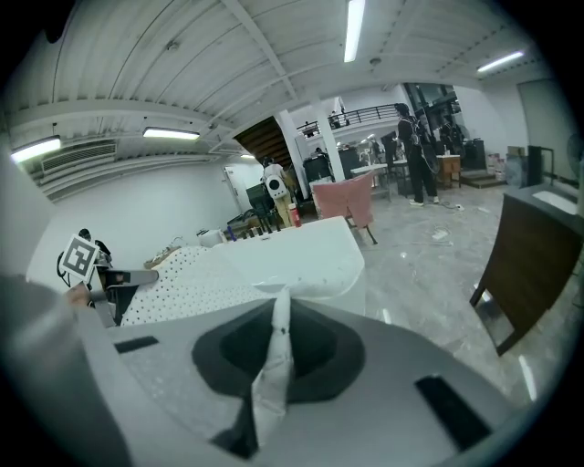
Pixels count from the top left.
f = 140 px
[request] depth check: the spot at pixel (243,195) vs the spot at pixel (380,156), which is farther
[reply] The spot at pixel (243,195)
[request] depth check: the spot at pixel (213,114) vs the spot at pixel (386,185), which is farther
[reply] The spot at pixel (386,185)
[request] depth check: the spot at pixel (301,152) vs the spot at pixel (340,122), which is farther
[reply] The spot at pixel (340,122)
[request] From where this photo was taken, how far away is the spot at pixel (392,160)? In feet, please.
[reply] Around 9.6 feet
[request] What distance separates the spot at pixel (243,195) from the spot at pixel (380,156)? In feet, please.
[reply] Around 15.9 feet
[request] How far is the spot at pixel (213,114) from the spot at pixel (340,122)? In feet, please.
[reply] Around 23.1 feet
